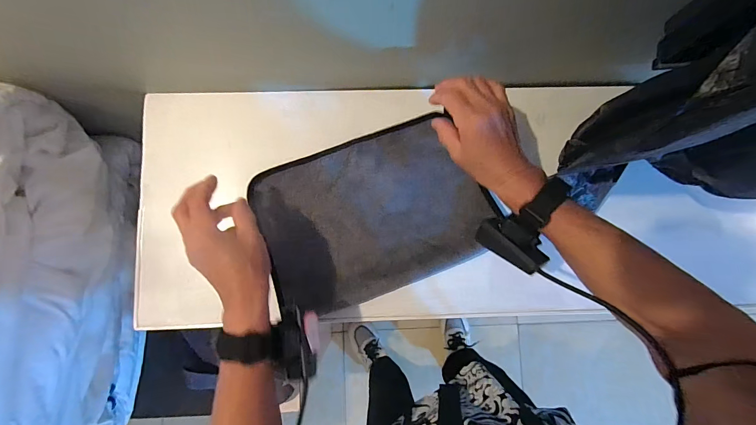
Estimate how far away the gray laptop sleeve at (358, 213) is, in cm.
42.6
